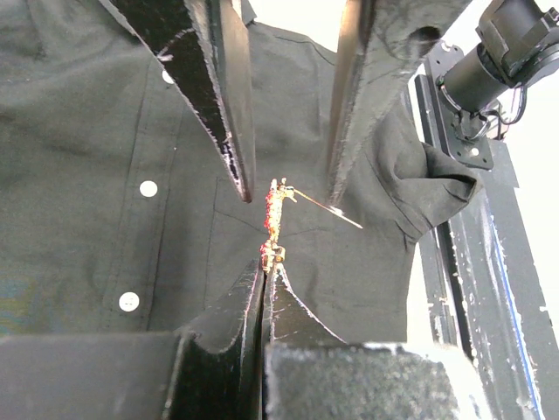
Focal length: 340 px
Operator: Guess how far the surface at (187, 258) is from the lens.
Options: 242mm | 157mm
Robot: 242mm
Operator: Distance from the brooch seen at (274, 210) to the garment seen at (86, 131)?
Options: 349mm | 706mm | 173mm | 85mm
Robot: 173mm
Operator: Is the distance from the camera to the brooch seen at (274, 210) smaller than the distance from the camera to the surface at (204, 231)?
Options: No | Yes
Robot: Yes
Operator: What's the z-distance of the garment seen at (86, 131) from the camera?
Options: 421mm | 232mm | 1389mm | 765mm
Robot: 232mm
